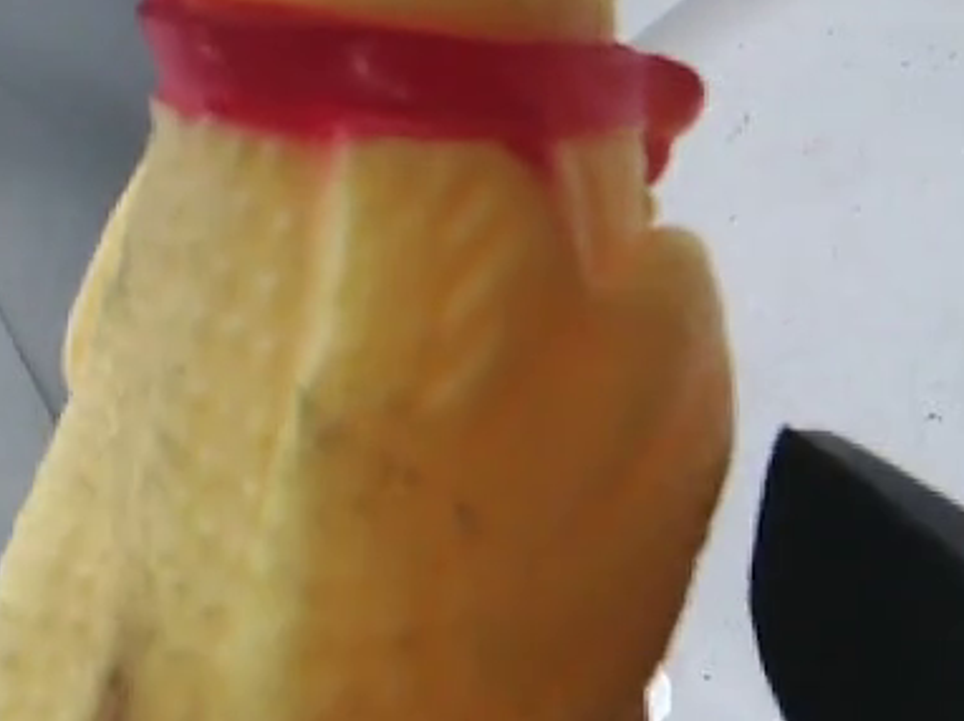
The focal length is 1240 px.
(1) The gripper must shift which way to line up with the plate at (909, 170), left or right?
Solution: right
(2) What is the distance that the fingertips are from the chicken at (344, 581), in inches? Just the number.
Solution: 1.4
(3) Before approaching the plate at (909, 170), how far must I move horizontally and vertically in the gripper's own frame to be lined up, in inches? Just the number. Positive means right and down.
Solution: 5.8, 0.9
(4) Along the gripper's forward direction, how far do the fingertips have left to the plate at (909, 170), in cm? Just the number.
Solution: 20.8
